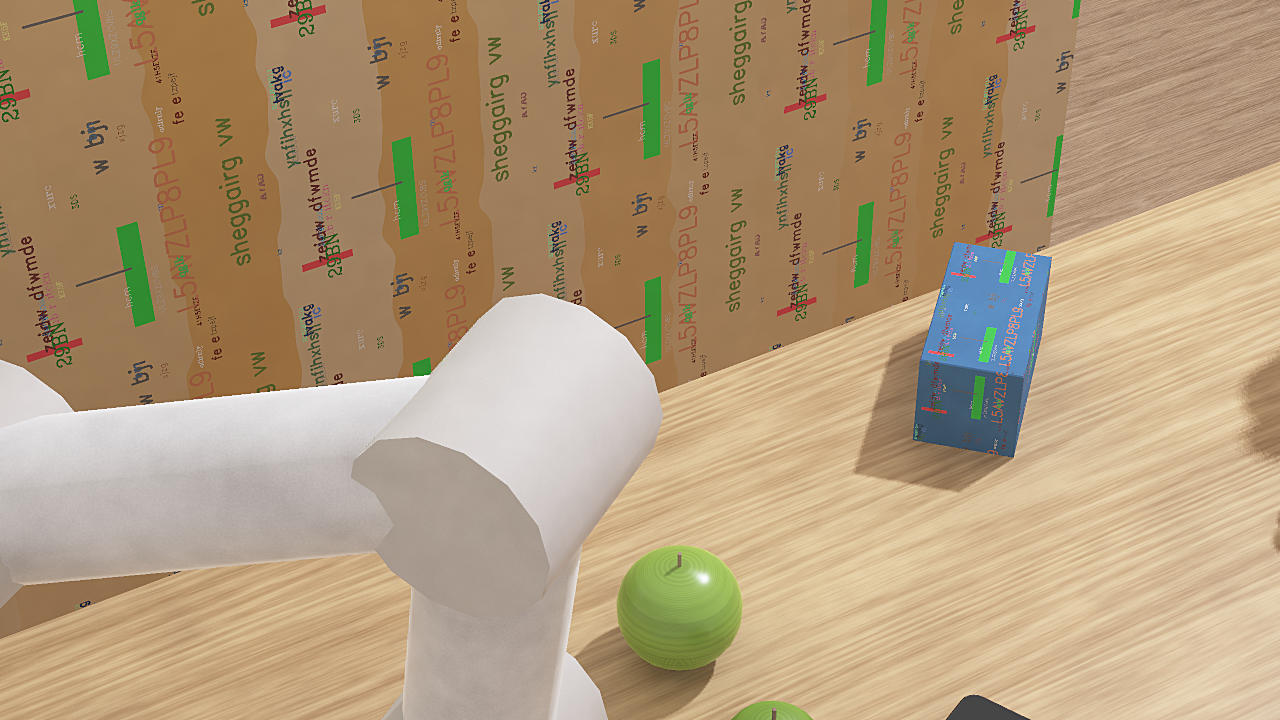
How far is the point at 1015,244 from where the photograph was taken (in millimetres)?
2197

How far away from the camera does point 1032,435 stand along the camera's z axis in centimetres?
156.2

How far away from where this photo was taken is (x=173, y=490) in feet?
3.376

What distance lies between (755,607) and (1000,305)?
0.921 feet

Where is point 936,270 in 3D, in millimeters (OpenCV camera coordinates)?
(277, -84, 2161)

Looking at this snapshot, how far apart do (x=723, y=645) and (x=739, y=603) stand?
0.089ft

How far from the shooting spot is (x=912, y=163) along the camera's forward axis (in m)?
2.061

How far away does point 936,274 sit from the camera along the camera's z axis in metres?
2.164

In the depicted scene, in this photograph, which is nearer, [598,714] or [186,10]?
[598,714]

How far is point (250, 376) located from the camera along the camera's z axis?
181.7 centimetres

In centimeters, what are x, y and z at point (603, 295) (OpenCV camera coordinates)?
(-3.1, -5.5, 196.1)

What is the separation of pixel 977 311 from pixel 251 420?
657 mm

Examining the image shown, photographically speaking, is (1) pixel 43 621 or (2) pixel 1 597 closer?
(2) pixel 1 597

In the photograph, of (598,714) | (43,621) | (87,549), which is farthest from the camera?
(43,621)

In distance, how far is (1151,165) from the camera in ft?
11.299

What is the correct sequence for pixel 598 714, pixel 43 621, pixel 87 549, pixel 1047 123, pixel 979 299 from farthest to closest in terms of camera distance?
pixel 1047 123, pixel 43 621, pixel 979 299, pixel 598 714, pixel 87 549

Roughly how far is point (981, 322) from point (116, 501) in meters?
0.693

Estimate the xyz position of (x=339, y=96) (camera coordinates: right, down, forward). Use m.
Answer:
(-0.222, -0.194, 1.708)

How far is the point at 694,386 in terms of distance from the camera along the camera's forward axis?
63.18 inches

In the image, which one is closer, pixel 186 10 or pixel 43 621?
pixel 186 10

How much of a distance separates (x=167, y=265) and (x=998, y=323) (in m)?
0.616

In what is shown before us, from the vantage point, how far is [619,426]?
1028 mm

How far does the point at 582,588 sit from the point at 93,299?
47.9cm
